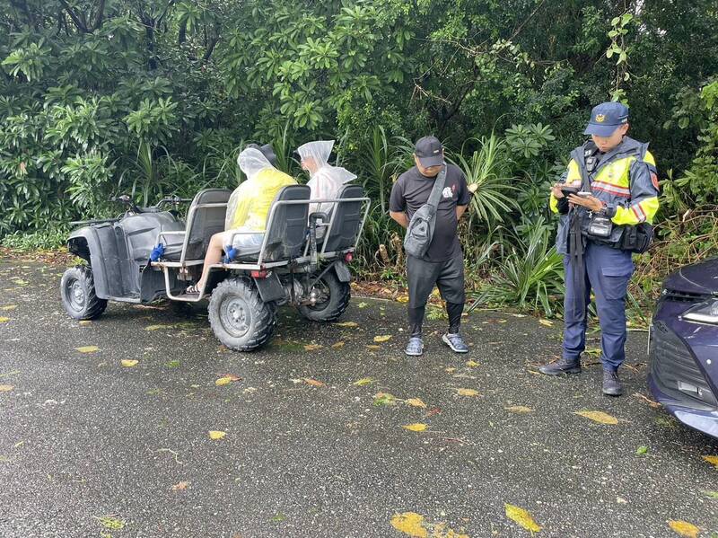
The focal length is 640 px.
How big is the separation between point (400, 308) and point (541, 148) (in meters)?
2.55

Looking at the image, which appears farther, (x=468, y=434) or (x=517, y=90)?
(x=517, y=90)

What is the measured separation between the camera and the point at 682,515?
9.43 ft

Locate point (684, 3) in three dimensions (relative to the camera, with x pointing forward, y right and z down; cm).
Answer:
(749, 378, -309)

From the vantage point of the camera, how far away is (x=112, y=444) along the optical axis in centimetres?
360

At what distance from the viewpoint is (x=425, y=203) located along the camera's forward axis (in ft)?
16.2

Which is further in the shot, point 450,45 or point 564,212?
point 450,45

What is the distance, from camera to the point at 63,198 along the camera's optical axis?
11.1 metres

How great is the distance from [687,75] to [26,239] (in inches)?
404

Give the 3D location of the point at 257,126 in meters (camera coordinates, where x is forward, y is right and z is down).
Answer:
(9.31, -1.47, -2.06)

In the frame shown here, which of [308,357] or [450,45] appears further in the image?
[450,45]

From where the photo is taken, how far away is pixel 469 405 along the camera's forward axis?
164 inches

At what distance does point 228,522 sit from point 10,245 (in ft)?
32.6

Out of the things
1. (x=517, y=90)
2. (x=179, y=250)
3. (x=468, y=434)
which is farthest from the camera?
(x=517, y=90)

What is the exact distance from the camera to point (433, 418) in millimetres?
3939

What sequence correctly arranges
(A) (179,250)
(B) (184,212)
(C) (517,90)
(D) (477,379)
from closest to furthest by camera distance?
(D) (477,379), (A) (179,250), (C) (517,90), (B) (184,212)

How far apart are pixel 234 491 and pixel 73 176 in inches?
306

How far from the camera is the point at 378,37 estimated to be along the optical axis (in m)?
7.36

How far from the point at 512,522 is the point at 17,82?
1039 cm

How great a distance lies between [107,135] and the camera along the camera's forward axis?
29.4 ft

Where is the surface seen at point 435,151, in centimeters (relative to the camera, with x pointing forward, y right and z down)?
(479, 57, -87)

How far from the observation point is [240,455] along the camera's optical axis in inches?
136

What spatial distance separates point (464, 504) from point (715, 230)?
17.1 feet
